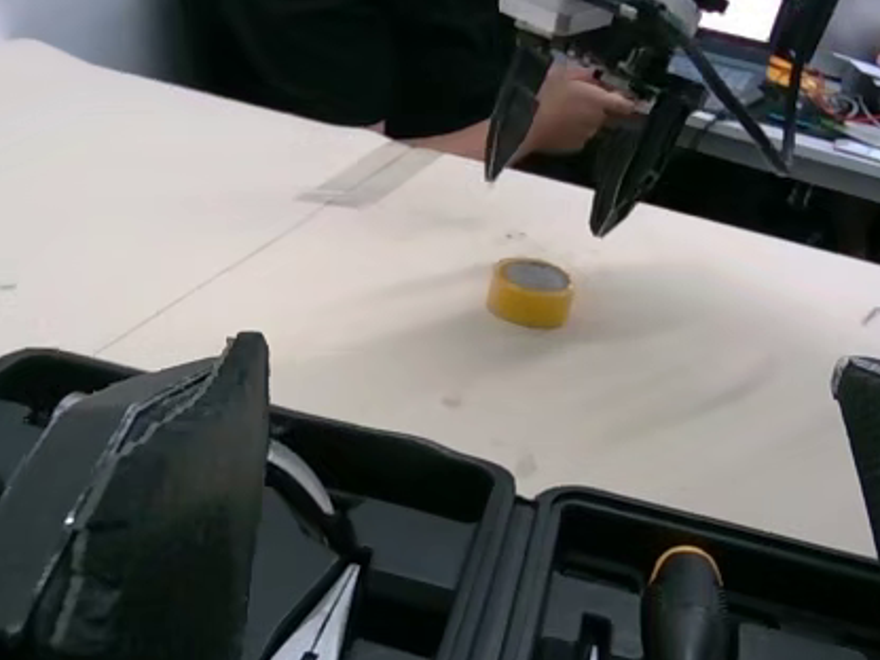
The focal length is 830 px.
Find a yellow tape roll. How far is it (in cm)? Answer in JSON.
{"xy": [529, 288], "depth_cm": 47.1}
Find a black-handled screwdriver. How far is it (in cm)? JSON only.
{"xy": [690, 633], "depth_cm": 23.6}
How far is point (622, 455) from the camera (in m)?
0.378
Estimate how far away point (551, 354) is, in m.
0.454
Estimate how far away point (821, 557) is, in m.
0.271
